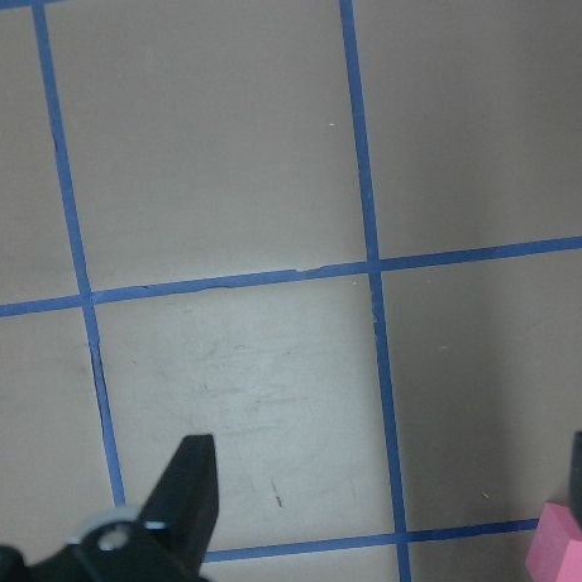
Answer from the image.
Exercise: find the lateral displacement from the fingertips to the pink cube.
right 150 millimeters
